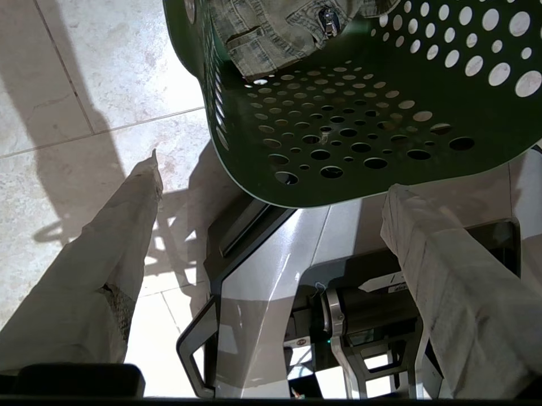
Distance from camera to the spot at <85, 126> minus distance to the spot at <301, 137>: what is it? Give it in cm.
17.7

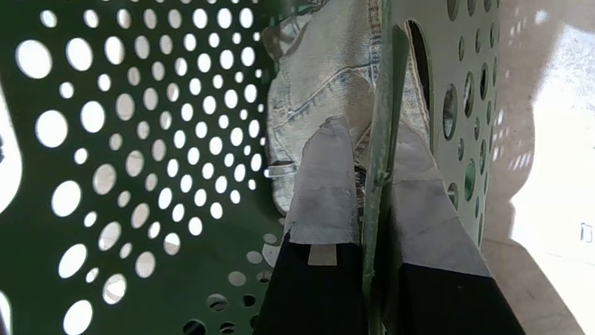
Distance from camera to the spot at <198, 56> minus distance to the spot at <39, 170>: what is it? Give it in cm.
9.2

